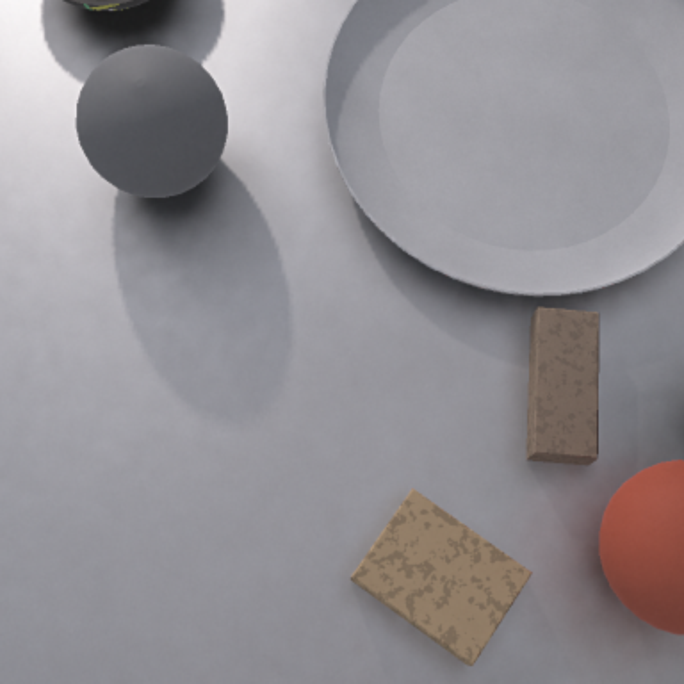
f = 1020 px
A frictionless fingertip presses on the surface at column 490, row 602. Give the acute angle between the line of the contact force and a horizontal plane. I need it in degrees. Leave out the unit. 90
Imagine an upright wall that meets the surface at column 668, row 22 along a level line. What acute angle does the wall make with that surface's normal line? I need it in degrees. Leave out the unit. 26
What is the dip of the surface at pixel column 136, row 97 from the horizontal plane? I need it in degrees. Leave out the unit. 10
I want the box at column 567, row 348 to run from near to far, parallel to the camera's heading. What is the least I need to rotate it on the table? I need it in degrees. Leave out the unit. 2
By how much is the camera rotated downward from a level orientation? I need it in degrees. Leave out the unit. 73
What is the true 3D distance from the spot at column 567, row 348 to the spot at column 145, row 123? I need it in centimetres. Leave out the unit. 20.4
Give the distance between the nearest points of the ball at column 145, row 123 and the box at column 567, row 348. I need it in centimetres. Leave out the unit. 15.7
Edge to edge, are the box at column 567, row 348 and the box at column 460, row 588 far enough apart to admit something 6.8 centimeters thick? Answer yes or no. No.
